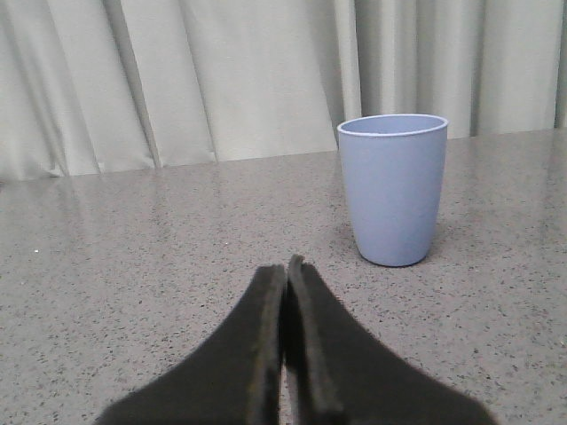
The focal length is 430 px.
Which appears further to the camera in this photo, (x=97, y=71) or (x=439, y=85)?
(x=439, y=85)

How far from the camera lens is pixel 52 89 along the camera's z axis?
0.64 m

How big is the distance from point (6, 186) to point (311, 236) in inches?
20.55

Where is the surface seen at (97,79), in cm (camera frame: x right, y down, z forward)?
(-26.9, -19.3, 62.6)

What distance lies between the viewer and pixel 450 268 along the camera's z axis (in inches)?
12.74

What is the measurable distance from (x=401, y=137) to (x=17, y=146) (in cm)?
62.0

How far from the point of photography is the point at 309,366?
0.07 metres

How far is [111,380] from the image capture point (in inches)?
9.73

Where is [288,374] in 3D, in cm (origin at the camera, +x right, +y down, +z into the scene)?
(0.1, 3.8, 10.6)

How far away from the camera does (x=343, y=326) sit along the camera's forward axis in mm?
85

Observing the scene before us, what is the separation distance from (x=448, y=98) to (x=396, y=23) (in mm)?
144

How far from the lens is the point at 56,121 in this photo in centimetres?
66.5

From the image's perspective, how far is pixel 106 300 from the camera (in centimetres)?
32.6

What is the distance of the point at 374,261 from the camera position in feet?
1.10

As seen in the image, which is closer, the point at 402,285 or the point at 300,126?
the point at 402,285

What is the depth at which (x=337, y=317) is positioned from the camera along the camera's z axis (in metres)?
0.09

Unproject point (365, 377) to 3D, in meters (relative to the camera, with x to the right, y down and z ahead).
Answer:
(0.012, 0.025, 0.067)

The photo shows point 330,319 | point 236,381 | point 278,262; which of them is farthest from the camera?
point 278,262

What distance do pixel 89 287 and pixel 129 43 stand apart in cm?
40.8

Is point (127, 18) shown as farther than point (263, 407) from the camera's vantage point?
Yes

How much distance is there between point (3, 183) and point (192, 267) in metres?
0.50

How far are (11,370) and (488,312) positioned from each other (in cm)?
28.8

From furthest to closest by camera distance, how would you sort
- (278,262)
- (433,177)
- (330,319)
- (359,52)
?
(359,52), (278,262), (433,177), (330,319)
